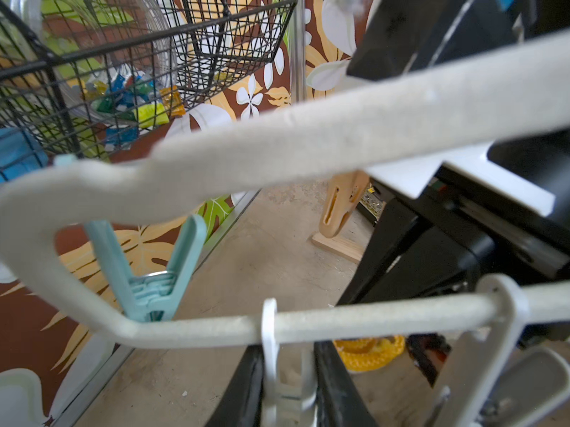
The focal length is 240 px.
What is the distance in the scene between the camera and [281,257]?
1.376 ft

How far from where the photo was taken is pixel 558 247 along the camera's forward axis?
85mm

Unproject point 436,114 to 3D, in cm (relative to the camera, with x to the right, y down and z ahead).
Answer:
(2.6, -1.6, 4.0)

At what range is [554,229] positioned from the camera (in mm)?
86

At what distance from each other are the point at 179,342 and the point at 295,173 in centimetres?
7.0

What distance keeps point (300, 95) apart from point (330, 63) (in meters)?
0.108

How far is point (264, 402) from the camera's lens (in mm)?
78

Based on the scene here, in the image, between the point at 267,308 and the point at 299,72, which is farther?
the point at 299,72

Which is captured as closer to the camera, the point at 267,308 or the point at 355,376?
the point at 267,308

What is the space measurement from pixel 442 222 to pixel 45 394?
438 mm

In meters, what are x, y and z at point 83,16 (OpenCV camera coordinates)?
(-0.182, -0.167, 0.219)

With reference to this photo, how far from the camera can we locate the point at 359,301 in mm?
129

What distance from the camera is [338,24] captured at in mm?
538

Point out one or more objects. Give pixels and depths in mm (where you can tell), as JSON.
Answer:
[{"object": "white clip", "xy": [269, 333], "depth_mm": 74}, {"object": "grey clip", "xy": [500, 333]}, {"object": "teal clip", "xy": [145, 285]}]

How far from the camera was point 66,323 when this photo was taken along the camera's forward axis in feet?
0.951

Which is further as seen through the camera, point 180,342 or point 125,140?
point 125,140

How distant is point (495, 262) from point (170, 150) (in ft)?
0.428

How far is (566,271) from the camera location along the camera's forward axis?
84 millimetres
